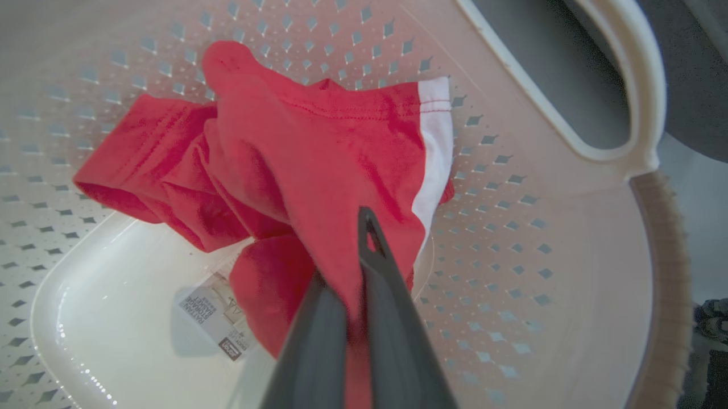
<question>Quick check: how far is the spot at pixel <71, 148> from the spot at pixel <640, 42>? In centimetres, please. A rough figure will do. Digits only.</question>
<answer>22</answer>
<question>For my depth test, please say which of the spot at pixel <178, 251> and the spot at pixel <496, 274> is the farther object.</question>
<answer>spot at pixel <178, 251></answer>
<question>How much farther away does the spot at pixel <440, 116> sit than the spot at pixel <640, 42>? In centimetres, please. A rough figure will do. Digits only.</question>
<answer>5</answer>
<question>The spot at pixel <71, 148> is how far from the camera? In centimetres, please. A rough figure will do. Digits only.</question>
<answer>12</answer>
<question>How far is the spot at pixel <181, 359> from where the picture was taken? In centimetres, please. A rough figure will do. Digits only.</question>
<answer>18</answer>
<question>I want to know how far the spot at pixel <99, 249> is from the camera. In centimetres, please. A rough figure will do. Digits only.</question>
<answer>17</answer>
<question>In three-dimensional space, how far apart are the spot at pixel <496, 274> and the spot at pixel <178, 251>? In centimetres, please. A rough figure will do. Digits only.</question>
<answer>20</answer>
